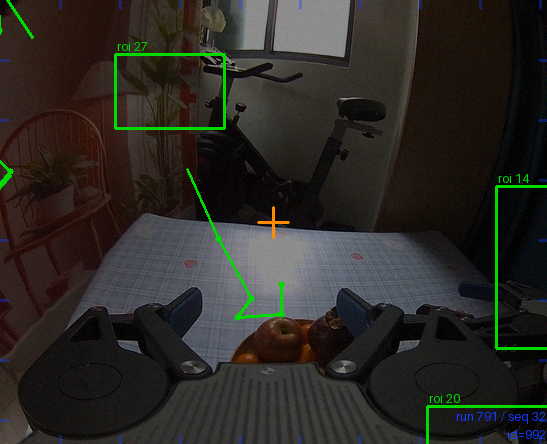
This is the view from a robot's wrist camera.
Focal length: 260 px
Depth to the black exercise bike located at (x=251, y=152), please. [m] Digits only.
1.159

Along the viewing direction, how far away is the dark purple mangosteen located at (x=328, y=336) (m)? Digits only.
0.259

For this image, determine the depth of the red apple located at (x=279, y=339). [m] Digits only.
0.285

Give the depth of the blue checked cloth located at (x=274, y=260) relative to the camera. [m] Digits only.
0.506

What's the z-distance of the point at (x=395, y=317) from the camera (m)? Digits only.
0.087

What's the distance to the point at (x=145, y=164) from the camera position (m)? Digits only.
0.895

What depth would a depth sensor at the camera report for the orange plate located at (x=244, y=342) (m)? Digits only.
0.308

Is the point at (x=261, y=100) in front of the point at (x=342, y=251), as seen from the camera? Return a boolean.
False

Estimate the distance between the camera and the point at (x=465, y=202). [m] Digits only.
0.600

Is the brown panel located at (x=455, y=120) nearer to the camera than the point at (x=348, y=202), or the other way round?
brown panel located at (x=455, y=120)

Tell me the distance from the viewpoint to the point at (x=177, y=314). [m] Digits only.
0.108

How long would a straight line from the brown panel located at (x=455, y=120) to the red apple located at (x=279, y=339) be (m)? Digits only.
0.702

